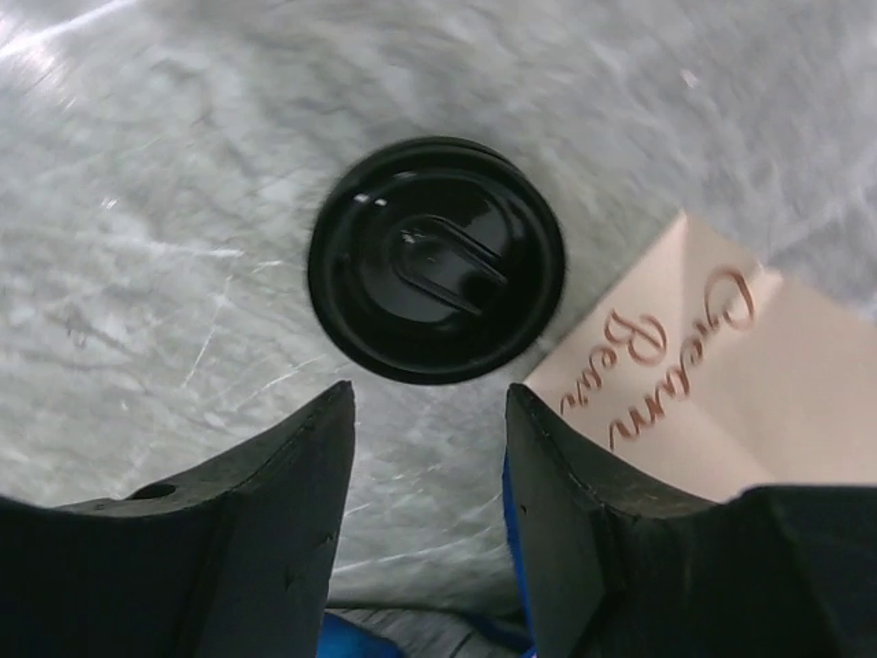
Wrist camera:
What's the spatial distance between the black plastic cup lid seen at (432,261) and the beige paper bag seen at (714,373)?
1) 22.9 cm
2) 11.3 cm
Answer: 2)
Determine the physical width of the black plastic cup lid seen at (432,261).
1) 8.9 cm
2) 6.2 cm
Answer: 1)
